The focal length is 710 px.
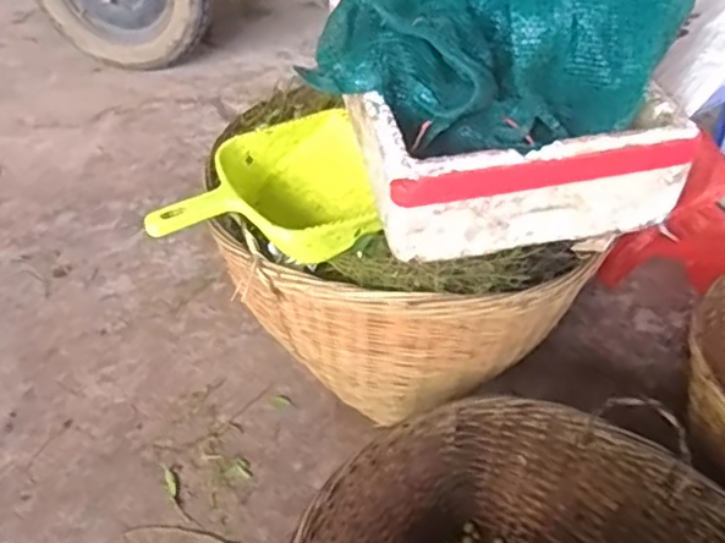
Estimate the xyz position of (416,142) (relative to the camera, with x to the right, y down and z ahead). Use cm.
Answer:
(5.9, -14.1, 79.0)

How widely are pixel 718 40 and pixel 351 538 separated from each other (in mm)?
746

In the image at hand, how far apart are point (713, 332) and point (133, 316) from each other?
1008mm

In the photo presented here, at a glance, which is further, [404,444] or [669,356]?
[669,356]

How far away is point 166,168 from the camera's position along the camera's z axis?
69.44 inches

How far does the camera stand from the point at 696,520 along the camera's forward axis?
33.22 inches

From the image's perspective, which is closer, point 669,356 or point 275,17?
point 669,356

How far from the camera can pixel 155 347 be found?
1.263 meters

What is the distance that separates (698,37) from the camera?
91.1 cm

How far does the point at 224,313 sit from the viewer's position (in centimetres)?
133.5

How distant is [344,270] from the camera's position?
2.911 ft

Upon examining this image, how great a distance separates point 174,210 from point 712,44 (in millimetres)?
680

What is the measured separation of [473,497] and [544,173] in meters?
0.480

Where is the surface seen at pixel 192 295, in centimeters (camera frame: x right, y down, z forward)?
(-33.0, 4.8, 137.6)

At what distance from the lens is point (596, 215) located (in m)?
0.774

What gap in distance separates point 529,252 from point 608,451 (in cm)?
27.0

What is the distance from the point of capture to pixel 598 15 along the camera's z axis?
69.6 centimetres

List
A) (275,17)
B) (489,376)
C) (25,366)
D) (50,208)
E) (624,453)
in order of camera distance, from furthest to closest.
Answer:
1. (275,17)
2. (50,208)
3. (25,366)
4. (489,376)
5. (624,453)

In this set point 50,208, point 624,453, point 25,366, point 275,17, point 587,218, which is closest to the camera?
point 587,218

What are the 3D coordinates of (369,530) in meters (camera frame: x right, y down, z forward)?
(0.009, 0.318, 0.866)

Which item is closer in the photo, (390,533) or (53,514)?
(390,533)

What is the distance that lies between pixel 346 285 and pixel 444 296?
0.387 ft

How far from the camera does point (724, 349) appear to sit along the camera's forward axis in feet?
3.887
